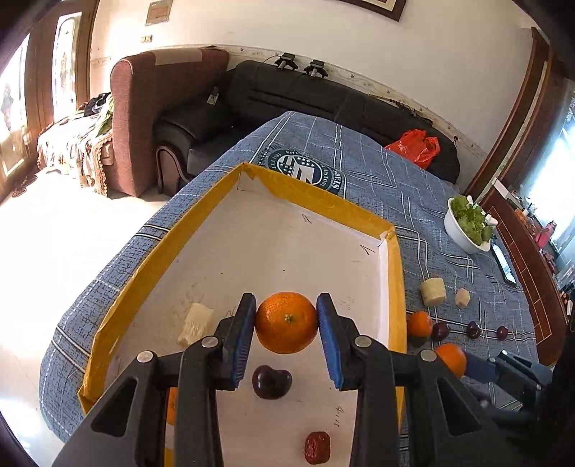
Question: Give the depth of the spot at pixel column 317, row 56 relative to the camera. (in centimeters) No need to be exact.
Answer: Its depth is about 119 cm.

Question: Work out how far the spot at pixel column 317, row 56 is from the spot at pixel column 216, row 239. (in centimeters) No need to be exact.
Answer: Around 169 cm, point to point.

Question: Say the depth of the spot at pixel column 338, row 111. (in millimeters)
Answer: Its depth is about 1245 mm.

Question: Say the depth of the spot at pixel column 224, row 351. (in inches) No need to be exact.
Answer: Maybe 3 in.

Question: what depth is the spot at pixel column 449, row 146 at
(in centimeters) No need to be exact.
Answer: That's 120 cm.

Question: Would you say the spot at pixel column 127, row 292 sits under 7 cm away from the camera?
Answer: no

